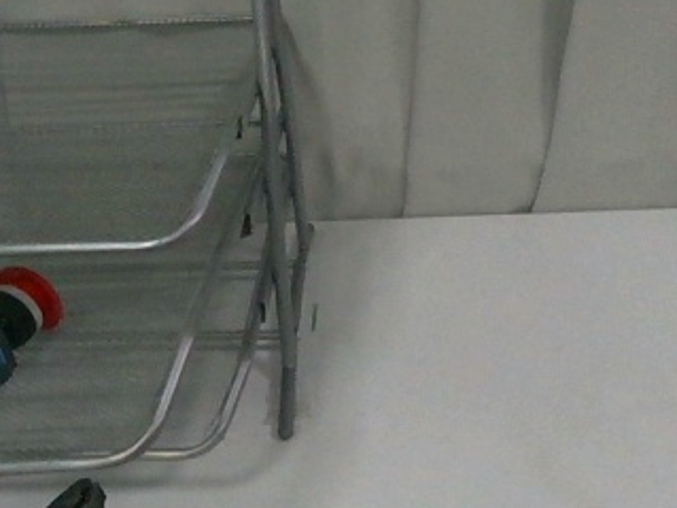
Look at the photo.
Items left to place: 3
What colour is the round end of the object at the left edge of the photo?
The round end is red.

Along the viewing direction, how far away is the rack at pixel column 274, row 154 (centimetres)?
49.4 cm

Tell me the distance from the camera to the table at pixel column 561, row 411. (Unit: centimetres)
52.2 cm

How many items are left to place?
3 items

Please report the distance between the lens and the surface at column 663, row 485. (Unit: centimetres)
46.2 cm

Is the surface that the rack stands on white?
Yes, the rack stands on a white surface.

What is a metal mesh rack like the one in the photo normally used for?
It is normally used for holding and organising items.

